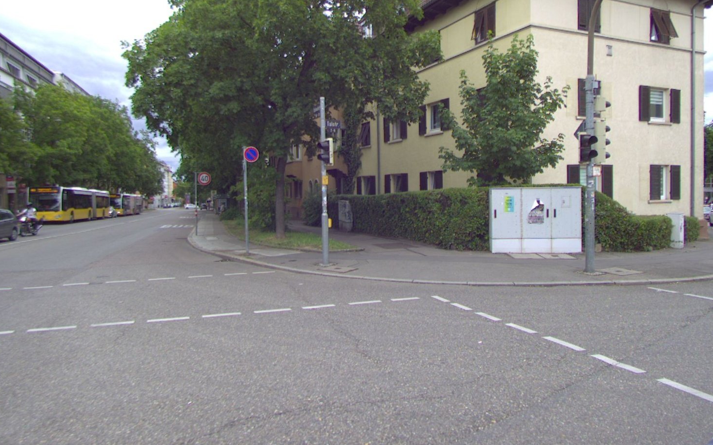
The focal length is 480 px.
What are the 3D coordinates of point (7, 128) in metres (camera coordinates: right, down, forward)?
(-28.25, -7.26, 37.98)

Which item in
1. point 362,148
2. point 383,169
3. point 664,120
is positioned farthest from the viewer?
point 362,148

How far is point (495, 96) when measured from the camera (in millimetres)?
13513

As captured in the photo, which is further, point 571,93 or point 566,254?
point 571,93

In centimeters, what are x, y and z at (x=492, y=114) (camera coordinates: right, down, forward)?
(366, -279, 1301)

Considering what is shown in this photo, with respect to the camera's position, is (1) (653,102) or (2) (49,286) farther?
(1) (653,102)

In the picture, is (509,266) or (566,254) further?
(566,254)

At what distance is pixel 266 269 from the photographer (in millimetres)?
11431

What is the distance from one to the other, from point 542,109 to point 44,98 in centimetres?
4791

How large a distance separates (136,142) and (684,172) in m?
75.4

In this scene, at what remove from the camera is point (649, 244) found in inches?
530

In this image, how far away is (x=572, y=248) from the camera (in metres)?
13.0

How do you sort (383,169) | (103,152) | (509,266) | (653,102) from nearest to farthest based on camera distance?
(509,266) < (653,102) < (383,169) < (103,152)

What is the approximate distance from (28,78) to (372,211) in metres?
62.2

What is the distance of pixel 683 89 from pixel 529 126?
33.2ft

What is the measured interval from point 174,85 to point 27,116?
40700mm

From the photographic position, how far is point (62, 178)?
167ft

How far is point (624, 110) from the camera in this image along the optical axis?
58.6 ft

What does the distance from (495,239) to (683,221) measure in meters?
6.29

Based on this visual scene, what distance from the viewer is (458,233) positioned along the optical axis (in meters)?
13.4

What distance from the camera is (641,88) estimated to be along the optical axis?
18163 millimetres

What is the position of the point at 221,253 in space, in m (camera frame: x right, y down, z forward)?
(-4.01, 0.89, 14.32)

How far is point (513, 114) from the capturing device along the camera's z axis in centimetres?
1345
